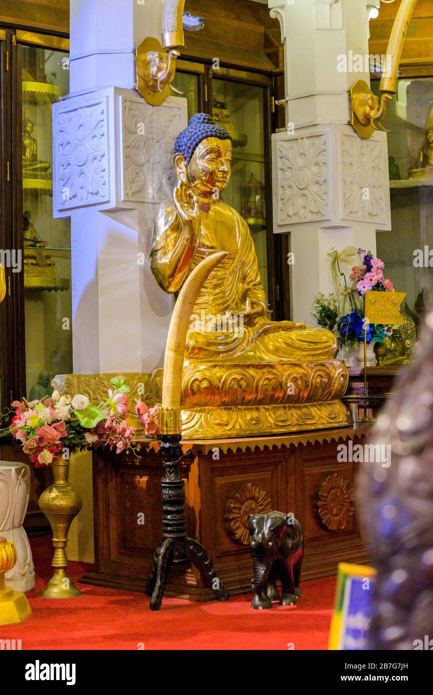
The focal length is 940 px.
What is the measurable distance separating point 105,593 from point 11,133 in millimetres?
2747

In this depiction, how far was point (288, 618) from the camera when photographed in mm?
3203

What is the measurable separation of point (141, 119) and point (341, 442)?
5.79ft

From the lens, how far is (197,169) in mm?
4422

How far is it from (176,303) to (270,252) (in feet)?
10.3

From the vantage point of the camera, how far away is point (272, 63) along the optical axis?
6496mm

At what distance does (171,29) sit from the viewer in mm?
4438

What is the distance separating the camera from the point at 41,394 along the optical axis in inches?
209

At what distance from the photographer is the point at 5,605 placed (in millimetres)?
3195

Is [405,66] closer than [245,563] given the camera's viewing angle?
No

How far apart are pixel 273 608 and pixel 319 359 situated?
143cm

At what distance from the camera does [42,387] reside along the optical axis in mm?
5332

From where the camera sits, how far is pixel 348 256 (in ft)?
17.8

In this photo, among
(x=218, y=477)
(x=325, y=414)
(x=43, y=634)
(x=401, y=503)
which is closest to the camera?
(x=401, y=503)

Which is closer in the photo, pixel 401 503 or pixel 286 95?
pixel 401 503

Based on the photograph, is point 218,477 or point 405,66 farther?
point 405,66

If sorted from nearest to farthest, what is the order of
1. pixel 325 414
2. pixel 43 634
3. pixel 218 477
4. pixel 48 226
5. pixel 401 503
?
1. pixel 401 503
2. pixel 43 634
3. pixel 218 477
4. pixel 325 414
5. pixel 48 226

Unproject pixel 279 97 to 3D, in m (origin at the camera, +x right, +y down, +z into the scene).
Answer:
(0.43, -1.72, 6.49)

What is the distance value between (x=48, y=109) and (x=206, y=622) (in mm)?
3390

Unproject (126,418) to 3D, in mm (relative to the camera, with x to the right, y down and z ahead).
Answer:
(-385, 303, 4043)

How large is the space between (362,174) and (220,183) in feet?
4.38

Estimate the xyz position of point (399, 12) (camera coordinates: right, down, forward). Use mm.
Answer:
(1041, -1907, 5371)

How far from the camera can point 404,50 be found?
246 inches
